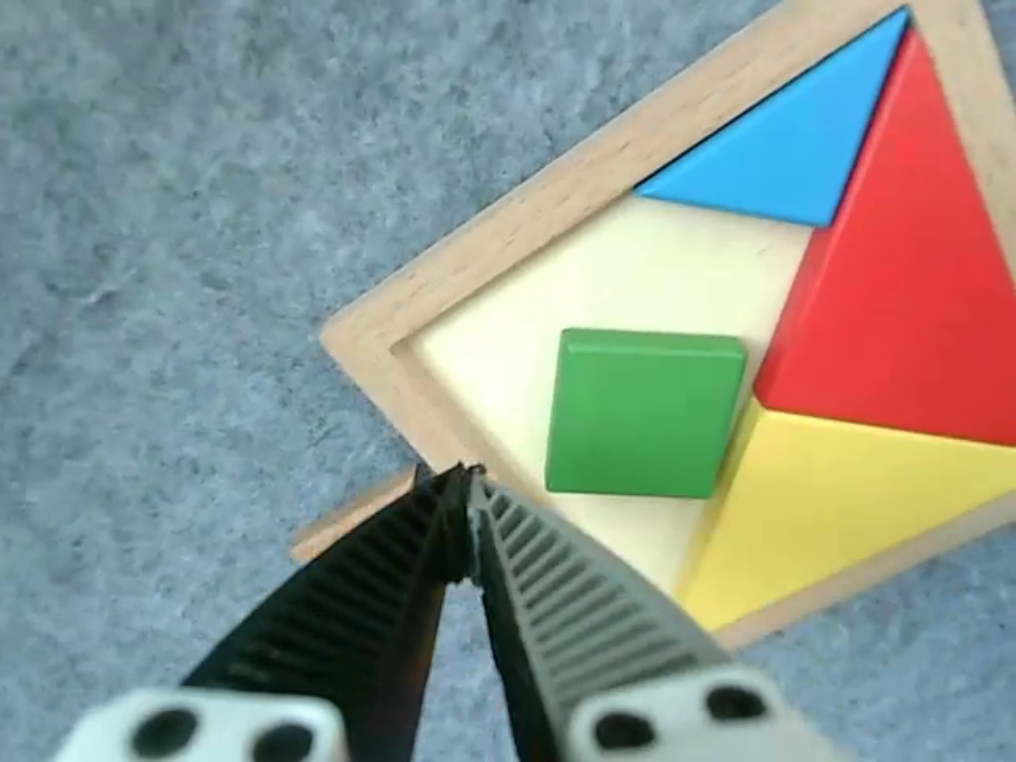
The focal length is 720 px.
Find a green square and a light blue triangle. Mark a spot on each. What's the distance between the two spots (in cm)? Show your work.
Green square: pixel (642, 411), depth ≈ 14.1 cm
Light blue triangle: pixel (794, 143), depth ≈ 11.9 cm
Gap across the image ≈ 5.0 cm
Depth gap = 14.1 - 11.9 = 2.2 cm
Total distance = √(gap across the image² + depth gap²) = √(5.0² + 2.2²) = 5.5 cm
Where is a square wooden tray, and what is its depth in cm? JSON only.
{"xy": [524, 207], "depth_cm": 12.4}
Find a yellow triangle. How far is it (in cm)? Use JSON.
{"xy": [842, 494], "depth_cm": 15.2}
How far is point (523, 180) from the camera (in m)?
0.131
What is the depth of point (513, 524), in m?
0.115
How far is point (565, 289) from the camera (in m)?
0.138
